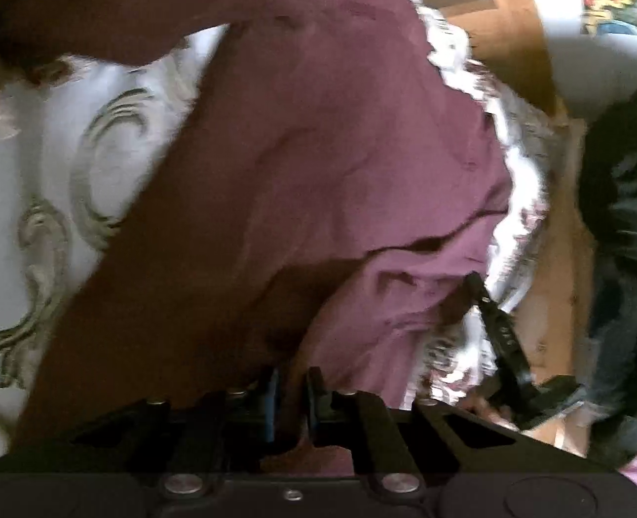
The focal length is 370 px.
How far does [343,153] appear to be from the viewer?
0.220 metres

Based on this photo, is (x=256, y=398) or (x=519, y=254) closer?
(x=256, y=398)

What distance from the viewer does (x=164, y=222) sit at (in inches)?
5.55

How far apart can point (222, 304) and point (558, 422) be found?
2.000 ft

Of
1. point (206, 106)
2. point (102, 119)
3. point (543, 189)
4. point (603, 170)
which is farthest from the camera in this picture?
point (543, 189)

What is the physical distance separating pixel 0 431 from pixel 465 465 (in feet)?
0.468

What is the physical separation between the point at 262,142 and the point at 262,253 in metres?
0.055

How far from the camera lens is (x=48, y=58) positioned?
0.094 metres

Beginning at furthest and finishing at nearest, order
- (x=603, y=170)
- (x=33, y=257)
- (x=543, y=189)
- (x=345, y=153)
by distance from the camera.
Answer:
(x=543, y=189), (x=603, y=170), (x=345, y=153), (x=33, y=257)

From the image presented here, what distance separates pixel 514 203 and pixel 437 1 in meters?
0.279

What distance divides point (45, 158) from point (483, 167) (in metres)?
0.389

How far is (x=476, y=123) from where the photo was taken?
0.351m

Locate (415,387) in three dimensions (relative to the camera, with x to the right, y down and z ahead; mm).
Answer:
(106, 136, 372)

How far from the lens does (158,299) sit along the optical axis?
13.7 centimetres

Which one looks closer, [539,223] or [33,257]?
[33,257]

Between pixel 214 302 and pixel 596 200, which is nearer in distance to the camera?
pixel 214 302

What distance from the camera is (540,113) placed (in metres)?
0.459

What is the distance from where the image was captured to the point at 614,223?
414 millimetres

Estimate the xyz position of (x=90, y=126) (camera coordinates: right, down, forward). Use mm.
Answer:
(-89, -55, 120)

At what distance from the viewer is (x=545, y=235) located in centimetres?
53.2

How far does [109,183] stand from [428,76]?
0.896 feet

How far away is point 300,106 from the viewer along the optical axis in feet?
0.634

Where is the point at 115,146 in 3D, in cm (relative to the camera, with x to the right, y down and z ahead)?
(-8.0, -4.7, 12.8)
